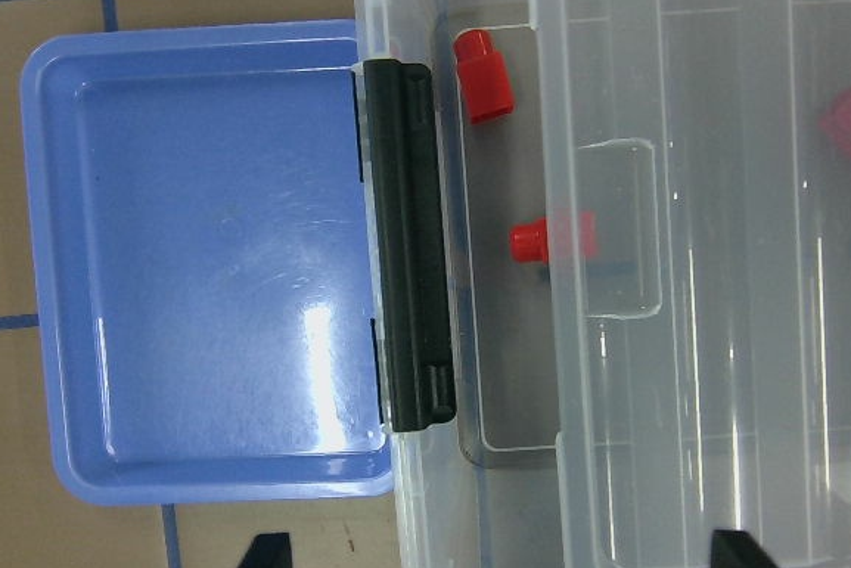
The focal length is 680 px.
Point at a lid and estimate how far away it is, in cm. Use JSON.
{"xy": [198, 213], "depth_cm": 50.5}
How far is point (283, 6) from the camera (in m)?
0.50
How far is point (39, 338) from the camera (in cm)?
51.6
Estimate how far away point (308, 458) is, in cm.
51.4
